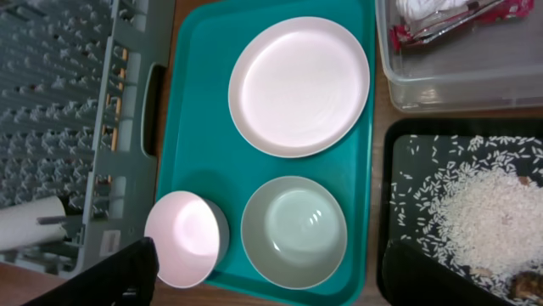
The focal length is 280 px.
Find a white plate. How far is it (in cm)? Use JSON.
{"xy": [299, 89], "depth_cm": 36.7}
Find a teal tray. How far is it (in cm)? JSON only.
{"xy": [214, 166], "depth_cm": 40.5}
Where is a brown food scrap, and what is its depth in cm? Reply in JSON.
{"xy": [527, 285], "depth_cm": 24.8}
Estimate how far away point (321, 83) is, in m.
0.356
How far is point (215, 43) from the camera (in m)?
0.437
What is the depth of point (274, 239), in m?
0.345
